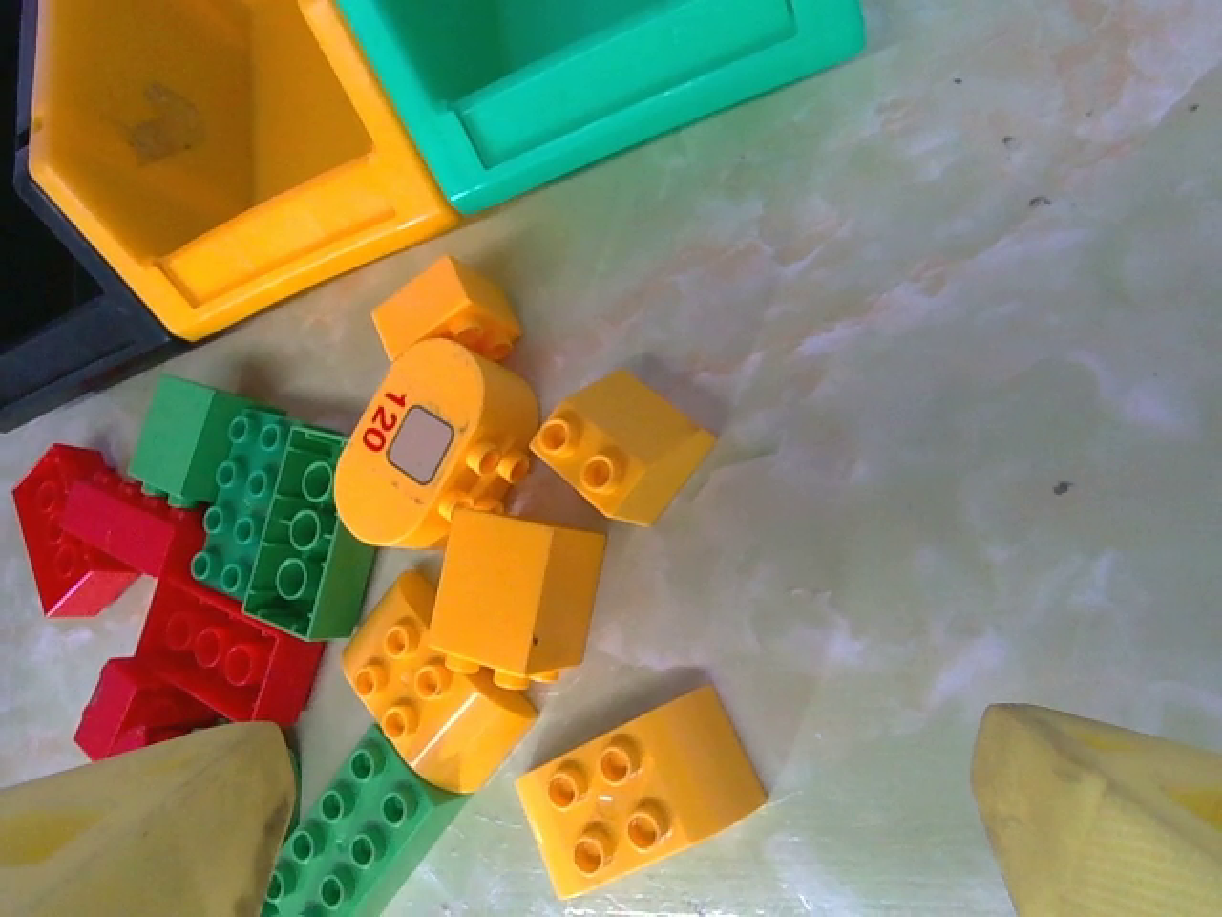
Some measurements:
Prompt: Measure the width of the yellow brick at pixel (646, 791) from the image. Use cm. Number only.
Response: 3.1

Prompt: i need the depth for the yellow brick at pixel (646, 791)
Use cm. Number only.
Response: 18.0

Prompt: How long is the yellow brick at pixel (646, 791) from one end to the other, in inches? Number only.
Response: 2.3

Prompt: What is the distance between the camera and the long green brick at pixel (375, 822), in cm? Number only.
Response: 21.0

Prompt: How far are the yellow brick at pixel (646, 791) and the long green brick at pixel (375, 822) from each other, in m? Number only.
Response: 0.085

